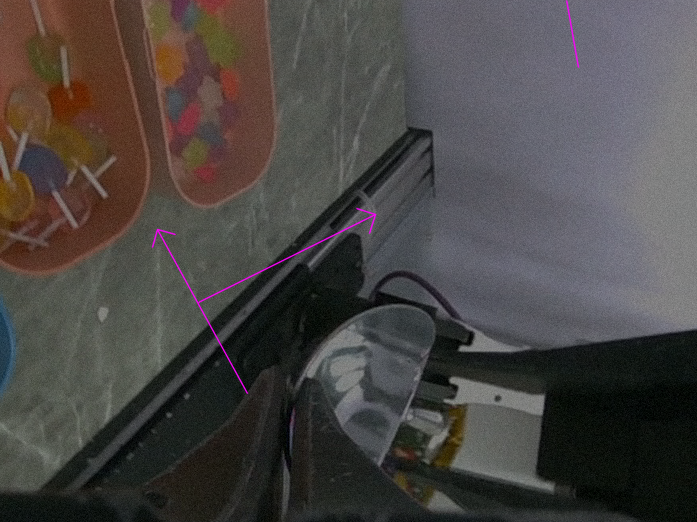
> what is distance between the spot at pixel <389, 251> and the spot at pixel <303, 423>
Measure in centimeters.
62.6
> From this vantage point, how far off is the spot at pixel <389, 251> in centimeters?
72.8
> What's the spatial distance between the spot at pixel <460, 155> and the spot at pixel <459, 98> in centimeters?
7.0
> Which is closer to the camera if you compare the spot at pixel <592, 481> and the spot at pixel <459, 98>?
spot at pixel <592, 481>
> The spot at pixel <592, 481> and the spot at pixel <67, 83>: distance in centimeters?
30.1
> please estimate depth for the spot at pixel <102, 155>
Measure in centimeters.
32.8
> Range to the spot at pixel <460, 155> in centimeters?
75.4
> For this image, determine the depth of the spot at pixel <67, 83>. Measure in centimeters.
30.9
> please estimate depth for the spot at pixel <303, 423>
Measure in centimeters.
10.5
